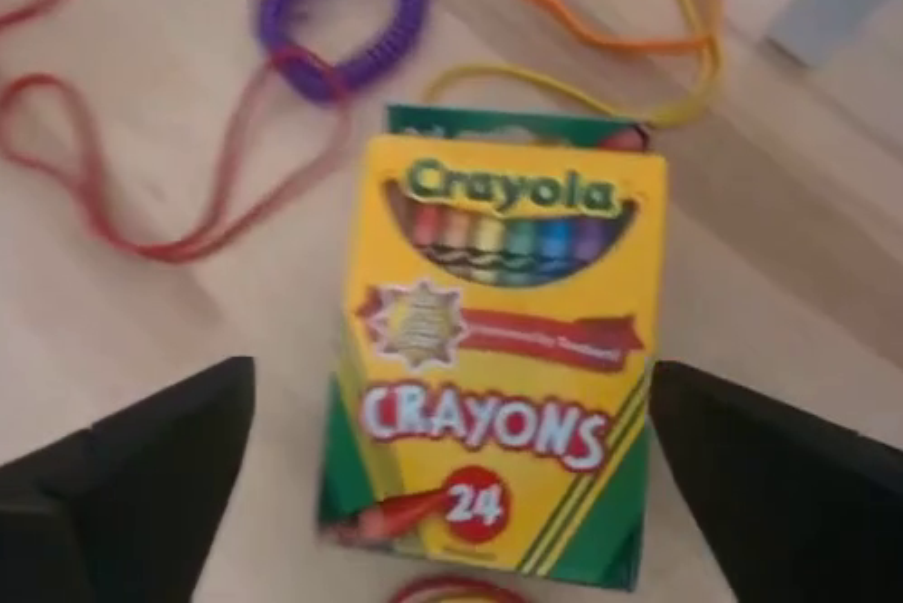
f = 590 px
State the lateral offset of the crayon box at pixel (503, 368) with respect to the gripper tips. 1.1 cm to the right
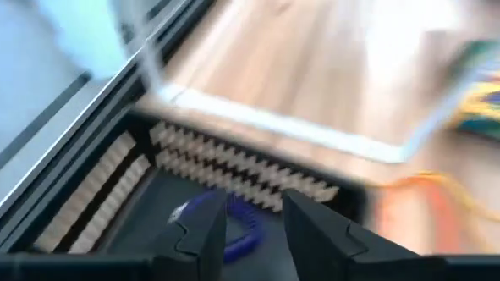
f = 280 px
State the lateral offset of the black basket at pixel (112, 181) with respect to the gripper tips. 8.8 cm to the left
